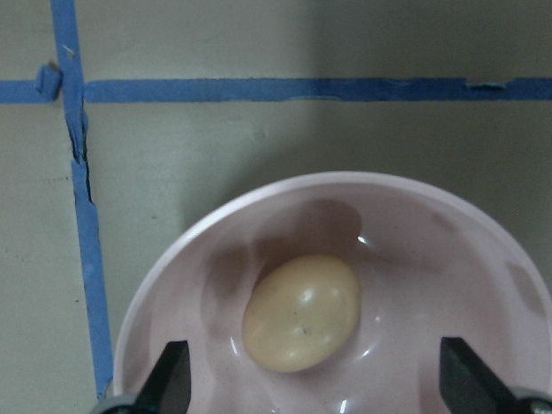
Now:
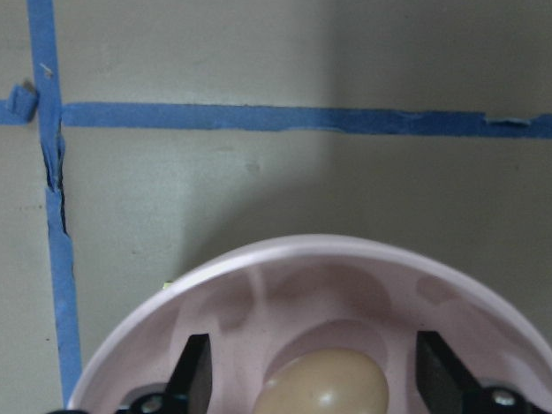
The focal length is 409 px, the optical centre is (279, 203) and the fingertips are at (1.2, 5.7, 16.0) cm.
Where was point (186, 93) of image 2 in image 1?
[197, 68]
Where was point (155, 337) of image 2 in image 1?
[175, 291]
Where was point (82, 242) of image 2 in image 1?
[106, 209]
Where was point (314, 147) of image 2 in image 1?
[314, 115]
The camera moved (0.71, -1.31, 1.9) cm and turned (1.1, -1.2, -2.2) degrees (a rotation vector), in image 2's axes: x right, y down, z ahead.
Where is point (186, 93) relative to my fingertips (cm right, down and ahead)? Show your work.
Same point in image 1: (197, 68)
Lens distortion: small
Without the rotation = (197, 68) rotated by (-1.1, 1.2, 2.2) degrees = (211, 74)
Shift in x = 211 - 186 = 25 px
Pixels from centre = 211 - 279 = -68 px
Depth = (focal length * move right - pixels from centre * move ahead) / shift = (409 * 0.71 - (-68) * 1.9) / 25 = (290.39 - (-129.2)) / 25 = 419.59 / 25 = 16.8 cm
Right of the camera = (x - centre x) * depth / focal length = (186 - 279) * 16.8 / 409 = -3.8 cm
Down from the camera = (y - centre y) * depth / focal length = (93 - 203) * 16.8 / 409 = -4.5 cm
From the fingertips = (right, down, depth) - fingertips = (-3.8, -4.5, 16.8) - (1.2, 5.7, 16.0) = (-5.0, -10.2, 0.8) cm
Is that point where the fingertips would close? no
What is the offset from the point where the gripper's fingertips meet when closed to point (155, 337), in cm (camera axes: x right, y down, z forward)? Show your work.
Same point in image 1: (175, 291)
Lens distortion: small
Without the rotation = (175, 291) rotated by (-1.1, 1.2, 2.2) degrees = (180, 295)
Shift in y = 295 - 337 = -42 px
Pixels from centre = 295 - 203 = 92 px
Depth = (focal length * move down - pixels from centre * move ahead) / shift = (409 * (-1.31) - 92 * 1.9) / (-42) = (-535.79 - 174.8) / (-42) = -710.59 / (-42) = 16.9 cm
Right of the camera = (x - centre x) * depth / focal length = (155 - 279) * 16.9 / 409 = -5.1 cm
Down from the camera = (y - centre y) * depth / focal length = (337 - 203) * 16.9 / 409 = 5.5 cm
From the fingertips = (right, down, depth) - fingertips = (-5.1, 5.5, 16.9) - (1.2, 5.7, 16.0) = (-6.3, -0.2, 0.9) cm
Is that point where the fingertips would close? no
